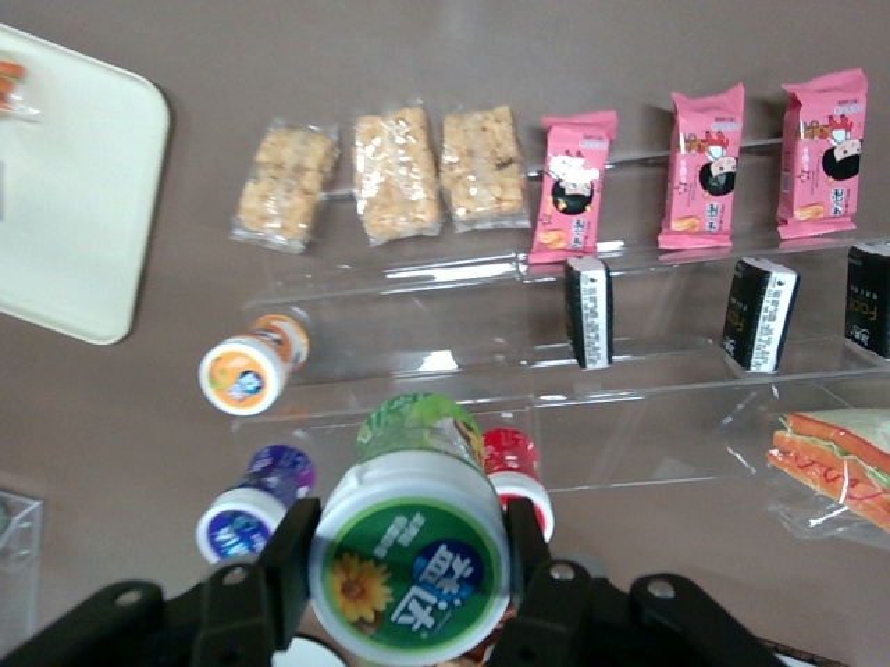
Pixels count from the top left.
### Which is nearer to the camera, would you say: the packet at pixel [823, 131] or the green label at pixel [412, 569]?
The green label.

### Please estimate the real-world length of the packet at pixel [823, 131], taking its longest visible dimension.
121 mm.

